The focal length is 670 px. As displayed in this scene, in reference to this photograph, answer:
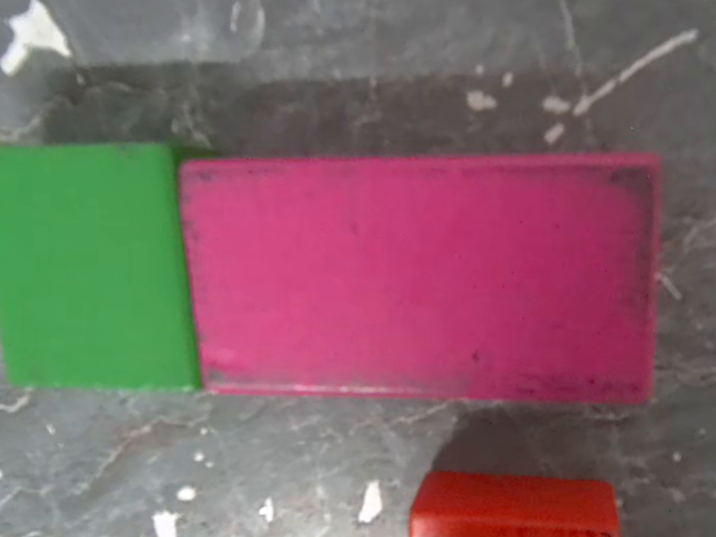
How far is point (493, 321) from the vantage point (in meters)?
0.084

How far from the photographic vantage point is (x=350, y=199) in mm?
88

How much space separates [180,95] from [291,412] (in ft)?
0.152

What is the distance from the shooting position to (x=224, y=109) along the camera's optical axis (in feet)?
0.357

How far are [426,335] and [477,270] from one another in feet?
0.034

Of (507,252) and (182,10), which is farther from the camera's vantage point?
(182,10)

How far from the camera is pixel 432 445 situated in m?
0.104

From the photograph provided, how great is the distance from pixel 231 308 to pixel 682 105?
6.6 cm

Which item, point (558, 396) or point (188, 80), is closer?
point (558, 396)

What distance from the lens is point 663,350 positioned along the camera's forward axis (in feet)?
0.299

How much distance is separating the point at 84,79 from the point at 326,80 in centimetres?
3.6

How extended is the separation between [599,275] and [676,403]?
0.028 m

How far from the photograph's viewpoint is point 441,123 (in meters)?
0.099

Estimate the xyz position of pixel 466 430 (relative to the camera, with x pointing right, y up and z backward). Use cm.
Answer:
(1.7, -2.4, -10.2)

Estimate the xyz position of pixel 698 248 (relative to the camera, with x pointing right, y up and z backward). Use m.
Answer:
(0.048, 0.003, -0.088)

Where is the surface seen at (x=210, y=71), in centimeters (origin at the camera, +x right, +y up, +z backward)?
(-1.9, 2.5, -10.9)

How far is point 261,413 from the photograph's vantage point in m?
0.113

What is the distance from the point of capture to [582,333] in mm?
80

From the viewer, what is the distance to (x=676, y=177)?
0.089m

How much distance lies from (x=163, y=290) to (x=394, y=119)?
3.8cm
